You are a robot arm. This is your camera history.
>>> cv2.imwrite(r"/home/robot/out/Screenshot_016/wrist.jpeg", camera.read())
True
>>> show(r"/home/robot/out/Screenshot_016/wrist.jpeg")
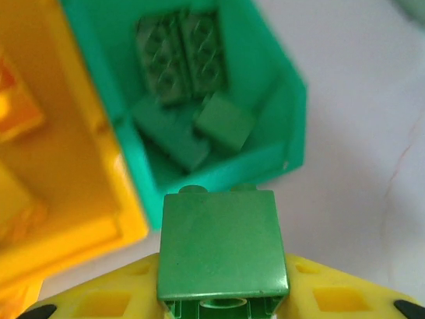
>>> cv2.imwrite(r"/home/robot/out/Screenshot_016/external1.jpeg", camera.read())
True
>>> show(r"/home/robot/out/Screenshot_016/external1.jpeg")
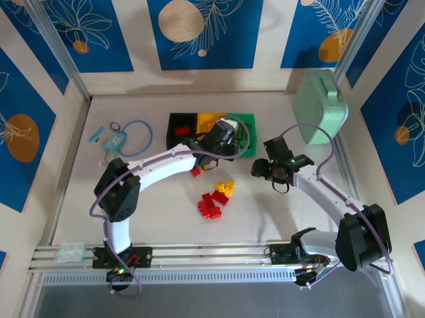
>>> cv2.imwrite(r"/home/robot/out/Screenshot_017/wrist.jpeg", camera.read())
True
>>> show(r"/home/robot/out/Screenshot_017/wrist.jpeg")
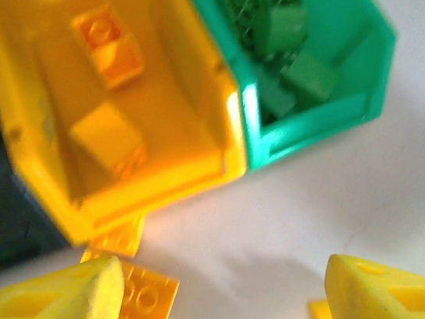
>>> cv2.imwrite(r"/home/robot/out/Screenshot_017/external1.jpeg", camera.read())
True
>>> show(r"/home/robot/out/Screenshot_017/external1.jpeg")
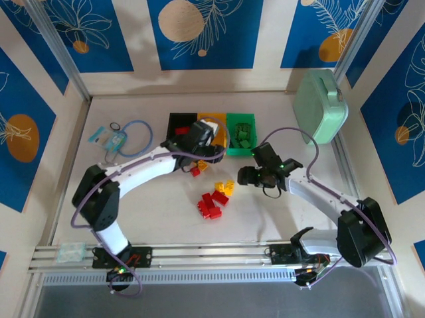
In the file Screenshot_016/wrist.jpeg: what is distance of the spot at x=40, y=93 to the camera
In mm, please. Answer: 234 mm
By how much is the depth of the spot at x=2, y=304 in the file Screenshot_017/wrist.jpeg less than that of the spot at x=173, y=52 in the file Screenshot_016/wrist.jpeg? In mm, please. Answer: 169 mm
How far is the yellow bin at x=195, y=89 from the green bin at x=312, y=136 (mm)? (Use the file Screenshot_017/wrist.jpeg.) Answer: 91 mm
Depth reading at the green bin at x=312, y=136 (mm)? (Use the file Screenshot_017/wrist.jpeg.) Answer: 223 mm
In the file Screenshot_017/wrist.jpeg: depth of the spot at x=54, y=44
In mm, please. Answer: 247 mm
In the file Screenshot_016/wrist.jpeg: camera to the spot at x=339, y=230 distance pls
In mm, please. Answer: 248 mm
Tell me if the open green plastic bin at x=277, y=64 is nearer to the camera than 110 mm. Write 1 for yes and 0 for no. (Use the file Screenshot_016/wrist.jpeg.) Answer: 0
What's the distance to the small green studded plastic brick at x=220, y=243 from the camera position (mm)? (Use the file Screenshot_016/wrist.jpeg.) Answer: 80 mm
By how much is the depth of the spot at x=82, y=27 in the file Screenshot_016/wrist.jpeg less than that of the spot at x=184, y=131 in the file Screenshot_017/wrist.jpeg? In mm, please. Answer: 62 mm
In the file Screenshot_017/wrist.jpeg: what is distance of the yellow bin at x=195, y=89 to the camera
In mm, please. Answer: 219 mm
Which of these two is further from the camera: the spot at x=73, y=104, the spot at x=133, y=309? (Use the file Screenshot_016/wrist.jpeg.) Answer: the spot at x=73, y=104
